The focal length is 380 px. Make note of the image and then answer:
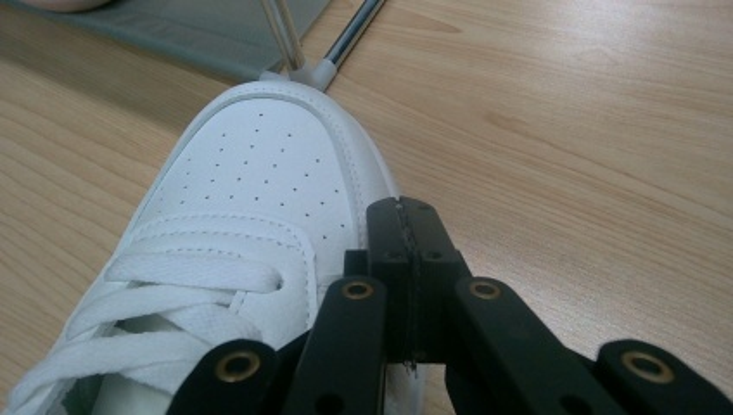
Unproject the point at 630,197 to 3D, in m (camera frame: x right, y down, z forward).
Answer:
(0.115, -0.004, 0.162)

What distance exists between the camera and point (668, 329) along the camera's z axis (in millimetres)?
138

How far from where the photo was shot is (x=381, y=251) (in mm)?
83

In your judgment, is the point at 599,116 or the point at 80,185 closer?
the point at 599,116

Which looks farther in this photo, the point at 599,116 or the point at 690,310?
the point at 599,116

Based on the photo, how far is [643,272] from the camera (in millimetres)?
148

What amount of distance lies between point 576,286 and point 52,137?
0.29m

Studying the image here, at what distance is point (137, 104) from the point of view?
22.7 cm

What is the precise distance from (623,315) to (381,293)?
4.77 inches

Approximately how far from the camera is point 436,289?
3.11 inches

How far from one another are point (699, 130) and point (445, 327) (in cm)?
17.6

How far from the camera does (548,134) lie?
181mm

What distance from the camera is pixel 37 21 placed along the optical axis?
10.93 inches

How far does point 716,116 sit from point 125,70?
32.9cm

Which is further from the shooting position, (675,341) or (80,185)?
(80,185)

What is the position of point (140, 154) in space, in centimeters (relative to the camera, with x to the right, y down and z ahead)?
(-12.5, -2.9, 20.9)

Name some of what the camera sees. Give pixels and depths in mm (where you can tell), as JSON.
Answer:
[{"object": "rack leg", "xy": [341, 47], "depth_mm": 213}, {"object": "white shoe", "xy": [249, 215]}]

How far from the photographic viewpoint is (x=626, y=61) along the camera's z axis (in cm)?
19.3
